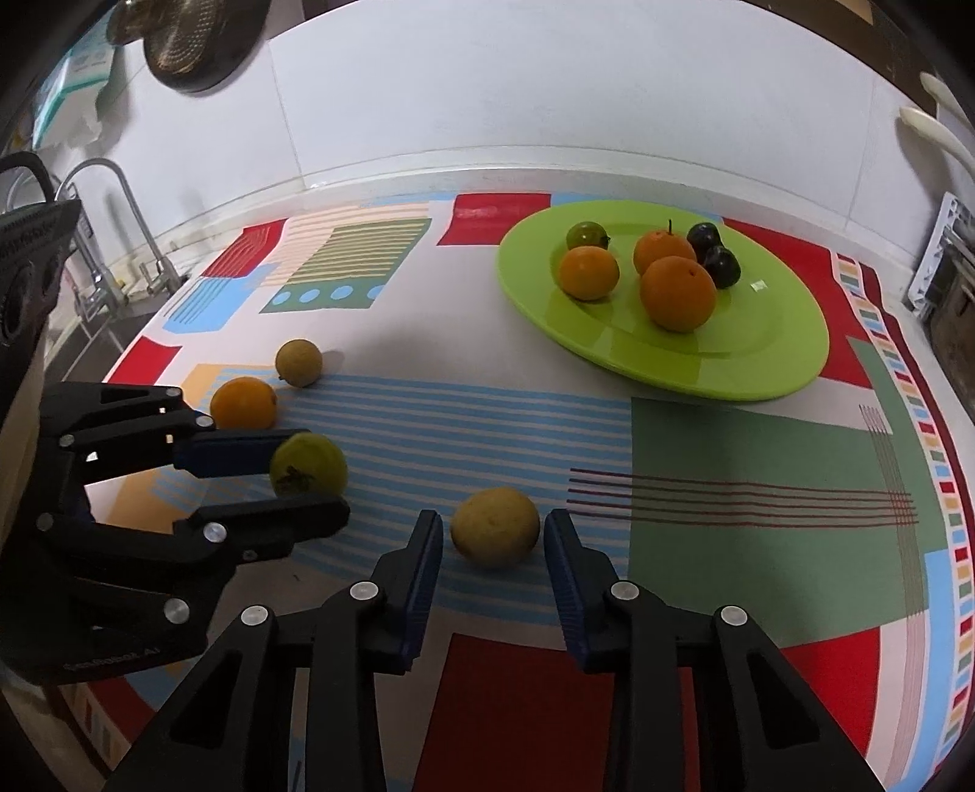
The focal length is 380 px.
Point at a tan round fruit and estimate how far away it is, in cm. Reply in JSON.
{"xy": [495, 527], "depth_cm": 10.7}
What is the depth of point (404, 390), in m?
0.17
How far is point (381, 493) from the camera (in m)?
0.14
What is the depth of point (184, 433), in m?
0.11
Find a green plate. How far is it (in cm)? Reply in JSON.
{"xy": [761, 360], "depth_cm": 15.1}
